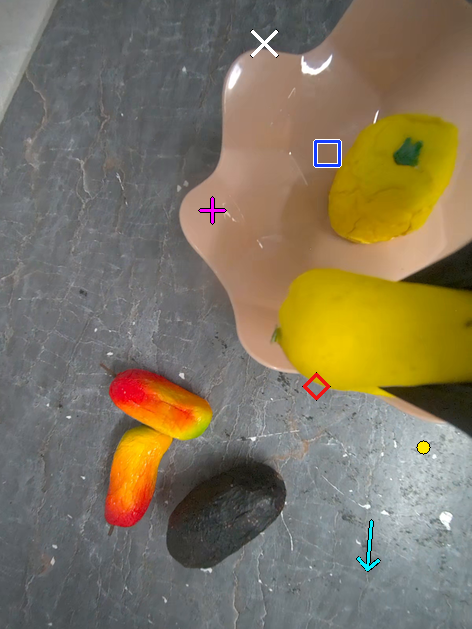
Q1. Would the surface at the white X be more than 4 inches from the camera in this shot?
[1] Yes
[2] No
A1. [1] Yes

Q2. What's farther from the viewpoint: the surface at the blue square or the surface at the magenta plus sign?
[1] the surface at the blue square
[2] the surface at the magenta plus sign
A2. [1] the surface at the blue square

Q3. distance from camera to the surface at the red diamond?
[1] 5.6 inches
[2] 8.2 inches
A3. [2] 8.2 inches

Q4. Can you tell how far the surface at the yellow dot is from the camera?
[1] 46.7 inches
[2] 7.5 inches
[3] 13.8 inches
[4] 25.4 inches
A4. [2] 7.5 inches

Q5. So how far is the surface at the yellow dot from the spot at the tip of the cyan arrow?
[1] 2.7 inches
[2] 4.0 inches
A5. [2] 4.0 inches

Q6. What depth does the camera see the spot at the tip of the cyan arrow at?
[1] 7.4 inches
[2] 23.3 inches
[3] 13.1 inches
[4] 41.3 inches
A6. [1] 7.4 inches

